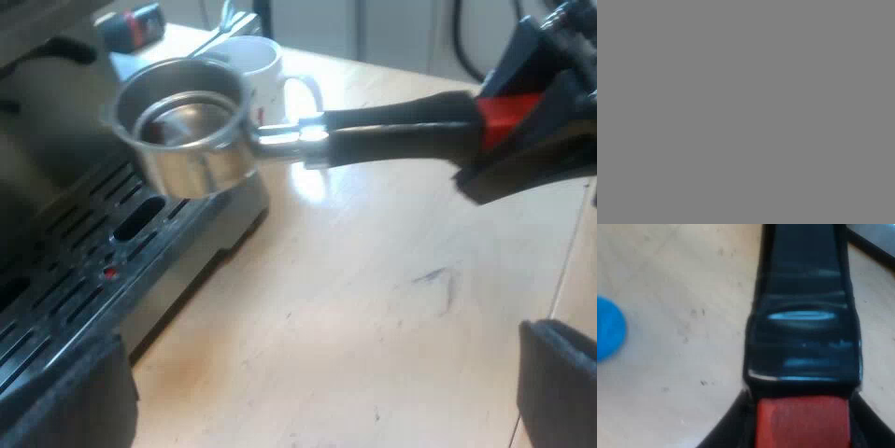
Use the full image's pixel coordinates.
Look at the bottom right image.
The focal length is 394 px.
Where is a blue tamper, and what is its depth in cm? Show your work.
Location: (599, 327)
Edges: (603, 298), (603, 360)
Size in the image = 360 - 298 = 62 px
Physical size ≈ 4.5 cm
Distance from the camera = focal length * physical size / size in the image = 394 * 4.5 / 62 = 28.6 cm
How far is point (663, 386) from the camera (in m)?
0.28
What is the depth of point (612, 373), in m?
0.28
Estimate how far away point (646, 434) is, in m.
0.27
